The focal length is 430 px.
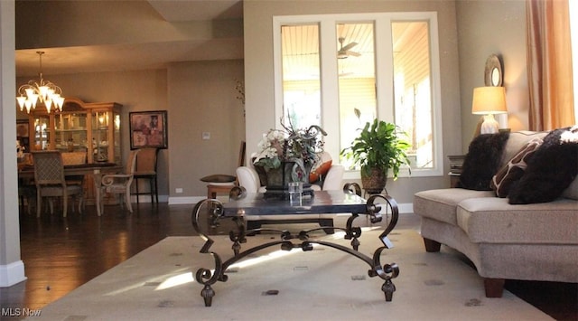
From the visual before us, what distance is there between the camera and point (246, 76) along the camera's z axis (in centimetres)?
561

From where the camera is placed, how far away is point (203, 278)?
2.21m

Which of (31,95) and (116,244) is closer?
(116,244)

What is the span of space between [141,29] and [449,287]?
6.10 metres

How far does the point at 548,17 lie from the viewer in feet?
11.6

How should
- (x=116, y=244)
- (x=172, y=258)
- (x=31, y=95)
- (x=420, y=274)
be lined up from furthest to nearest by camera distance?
(x=31, y=95) → (x=116, y=244) → (x=172, y=258) → (x=420, y=274)

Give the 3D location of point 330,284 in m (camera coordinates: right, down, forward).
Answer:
(0.24, 0.72, 2.48)

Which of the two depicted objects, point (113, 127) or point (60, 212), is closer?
point (60, 212)

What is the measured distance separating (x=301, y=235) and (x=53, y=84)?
7.65 metres

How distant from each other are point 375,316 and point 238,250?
138 centimetres

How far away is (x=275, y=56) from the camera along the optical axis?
5625 mm

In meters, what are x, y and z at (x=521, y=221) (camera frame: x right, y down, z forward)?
(1.16, 0.30, 2.13)

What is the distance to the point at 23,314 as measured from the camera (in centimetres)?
211

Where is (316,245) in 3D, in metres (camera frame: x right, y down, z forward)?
(0.23, 0.72, 3.60)

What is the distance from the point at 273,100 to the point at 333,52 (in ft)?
3.35

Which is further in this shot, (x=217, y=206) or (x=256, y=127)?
(x=256, y=127)

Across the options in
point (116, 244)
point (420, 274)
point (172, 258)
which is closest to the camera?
point (420, 274)

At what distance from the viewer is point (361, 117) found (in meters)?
5.77

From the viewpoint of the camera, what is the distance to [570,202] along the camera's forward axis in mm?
2199

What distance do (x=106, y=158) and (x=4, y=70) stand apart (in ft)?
20.6

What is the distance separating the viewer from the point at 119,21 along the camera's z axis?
6777mm

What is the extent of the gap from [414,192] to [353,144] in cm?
107

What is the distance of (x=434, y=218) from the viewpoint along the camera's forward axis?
9.75 ft
